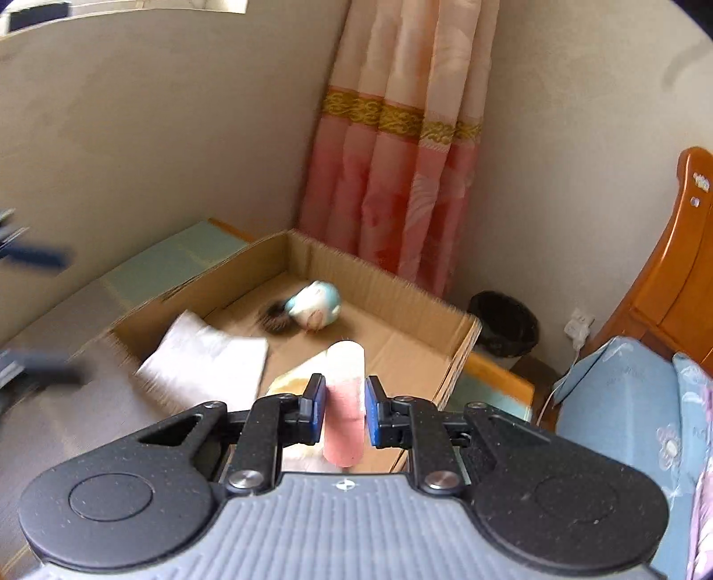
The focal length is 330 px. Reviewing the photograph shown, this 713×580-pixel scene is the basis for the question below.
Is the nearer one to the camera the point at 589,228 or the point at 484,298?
the point at 589,228

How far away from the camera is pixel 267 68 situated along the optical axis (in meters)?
0.465

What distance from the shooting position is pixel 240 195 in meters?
0.595

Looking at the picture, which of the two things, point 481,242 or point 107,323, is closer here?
point 107,323

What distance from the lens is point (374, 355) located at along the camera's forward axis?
1.148ft

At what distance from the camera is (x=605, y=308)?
865mm

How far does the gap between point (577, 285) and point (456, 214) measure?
51.9 centimetres

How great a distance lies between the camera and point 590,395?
686 millimetres

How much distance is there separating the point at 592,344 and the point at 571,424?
0.290 metres

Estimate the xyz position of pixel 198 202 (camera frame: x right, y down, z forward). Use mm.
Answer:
(-251, -177, 509)

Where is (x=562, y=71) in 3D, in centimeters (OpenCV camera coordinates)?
(61.1, -66.0, 60.2)

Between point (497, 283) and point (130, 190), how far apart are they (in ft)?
3.502

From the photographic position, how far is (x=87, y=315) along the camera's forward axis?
0.327 metres

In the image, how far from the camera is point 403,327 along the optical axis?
37.3 cm

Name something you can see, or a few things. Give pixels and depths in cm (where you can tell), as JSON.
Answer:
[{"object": "brown fuzzy ring", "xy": [275, 318]}, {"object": "white cloth", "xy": [210, 357], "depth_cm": 28.8}, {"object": "blue-and-white plush toy", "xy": [314, 306], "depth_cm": 33.2}, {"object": "open cardboard box", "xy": [455, 353]}, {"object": "pink curtain", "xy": [401, 179], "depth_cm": 66.0}, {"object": "black waste bin", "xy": [504, 324], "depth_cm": 104.2}]

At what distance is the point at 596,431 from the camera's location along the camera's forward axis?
1.856 ft

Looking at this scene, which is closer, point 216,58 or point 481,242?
point 216,58

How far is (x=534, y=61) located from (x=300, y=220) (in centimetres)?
82.5
